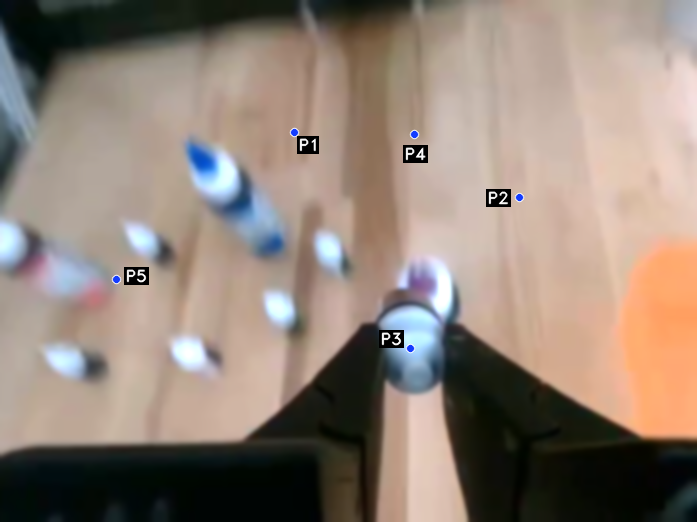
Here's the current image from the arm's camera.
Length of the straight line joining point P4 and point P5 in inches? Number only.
10.9

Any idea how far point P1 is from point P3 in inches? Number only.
13.8

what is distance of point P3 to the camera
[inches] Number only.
3.9

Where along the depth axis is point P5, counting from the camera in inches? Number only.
15.7

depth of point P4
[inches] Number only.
15.3

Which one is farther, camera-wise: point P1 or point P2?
point P1

